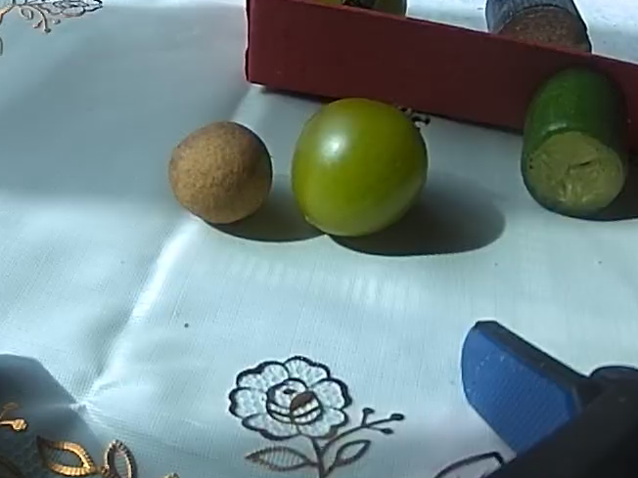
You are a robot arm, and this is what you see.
the green tomato at <359, 158> real width: 0.033m
farthest of the green tomato at <359, 158> and the shallow red cardboard tray: the shallow red cardboard tray
the small round brown fruit at <218, 172> physical width: 0.025m
